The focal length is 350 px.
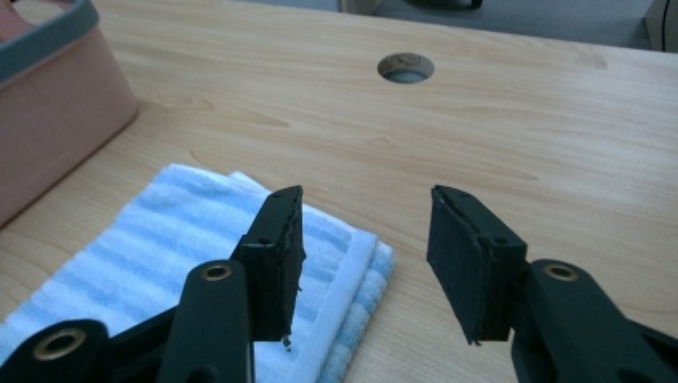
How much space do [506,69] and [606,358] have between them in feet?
0.971

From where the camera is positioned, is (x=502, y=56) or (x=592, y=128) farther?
(x=502, y=56)

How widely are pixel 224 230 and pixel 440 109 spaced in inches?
7.11

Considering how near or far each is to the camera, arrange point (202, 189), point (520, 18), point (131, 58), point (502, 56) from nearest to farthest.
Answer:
point (202, 189) → point (502, 56) → point (131, 58) → point (520, 18)

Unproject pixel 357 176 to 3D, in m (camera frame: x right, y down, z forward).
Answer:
(0.013, -0.010, 0.229)

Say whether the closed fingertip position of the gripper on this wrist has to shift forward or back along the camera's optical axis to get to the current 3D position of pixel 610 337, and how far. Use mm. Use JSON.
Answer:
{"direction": "back", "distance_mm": 62}

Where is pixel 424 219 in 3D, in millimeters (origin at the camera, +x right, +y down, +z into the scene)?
(50, 17, 204)

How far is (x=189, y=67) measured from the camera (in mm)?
333

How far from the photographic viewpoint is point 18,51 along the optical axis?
196 millimetres

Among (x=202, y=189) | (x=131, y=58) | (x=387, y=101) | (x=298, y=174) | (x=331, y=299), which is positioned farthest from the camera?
(x=131, y=58)

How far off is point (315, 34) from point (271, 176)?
195mm

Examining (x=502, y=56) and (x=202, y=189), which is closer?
(x=202, y=189)

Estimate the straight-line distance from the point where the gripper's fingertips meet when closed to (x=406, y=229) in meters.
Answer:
0.094

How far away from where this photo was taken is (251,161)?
0.244 meters

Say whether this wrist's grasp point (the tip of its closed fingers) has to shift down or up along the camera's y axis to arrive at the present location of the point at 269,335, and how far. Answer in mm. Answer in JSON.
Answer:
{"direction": "down", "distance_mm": 23}

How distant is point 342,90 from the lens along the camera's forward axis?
0.291m

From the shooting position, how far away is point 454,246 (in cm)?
8.0

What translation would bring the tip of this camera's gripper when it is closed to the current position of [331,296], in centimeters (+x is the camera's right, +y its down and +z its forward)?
(-1.2, 4.1, 4.6)

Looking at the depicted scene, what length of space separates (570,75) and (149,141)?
0.339 meters

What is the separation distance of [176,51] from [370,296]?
1.070ft

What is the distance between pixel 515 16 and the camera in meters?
1.492

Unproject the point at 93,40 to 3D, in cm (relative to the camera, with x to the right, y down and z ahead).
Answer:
(-16.5, -10.1, 23.2)

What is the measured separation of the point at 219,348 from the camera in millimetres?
47

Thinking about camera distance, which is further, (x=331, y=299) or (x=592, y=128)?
(x=592, y=128)

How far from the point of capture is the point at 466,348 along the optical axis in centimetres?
15.8

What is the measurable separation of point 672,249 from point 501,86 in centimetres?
15.7

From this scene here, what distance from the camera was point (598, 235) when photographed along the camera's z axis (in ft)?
0.621
